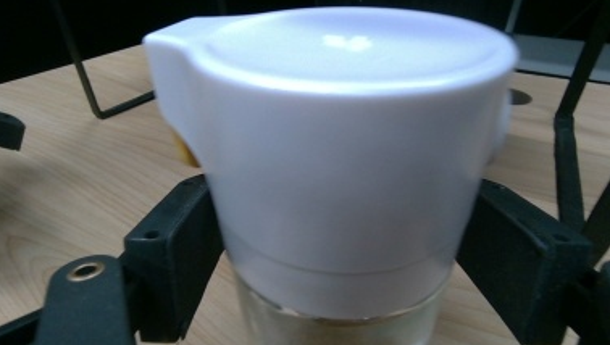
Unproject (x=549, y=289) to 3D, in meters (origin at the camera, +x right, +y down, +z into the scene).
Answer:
(0.046, 0.022, 0.066)

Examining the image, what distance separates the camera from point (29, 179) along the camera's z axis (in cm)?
30.7

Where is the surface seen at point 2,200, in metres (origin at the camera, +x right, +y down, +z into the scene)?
(-0.245, 0.023, 0.284)

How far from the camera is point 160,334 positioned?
7.1cm

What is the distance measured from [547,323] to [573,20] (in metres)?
1.704

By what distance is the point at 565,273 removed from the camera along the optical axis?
0.213ft

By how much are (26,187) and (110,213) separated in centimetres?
9.4

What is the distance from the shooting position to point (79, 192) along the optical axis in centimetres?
29.0

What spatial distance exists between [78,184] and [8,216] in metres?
0.051

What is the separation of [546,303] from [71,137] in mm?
425

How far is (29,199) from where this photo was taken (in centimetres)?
28.4

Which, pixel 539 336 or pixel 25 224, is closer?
pixel 539 336

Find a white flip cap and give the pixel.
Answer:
(344,153)

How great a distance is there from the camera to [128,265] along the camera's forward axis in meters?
0.067

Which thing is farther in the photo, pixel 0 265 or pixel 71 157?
pixel 71 157

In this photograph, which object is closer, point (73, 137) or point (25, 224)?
point (25, 224)

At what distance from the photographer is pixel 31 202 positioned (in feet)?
0.920

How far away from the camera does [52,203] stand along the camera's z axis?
279 millimetres
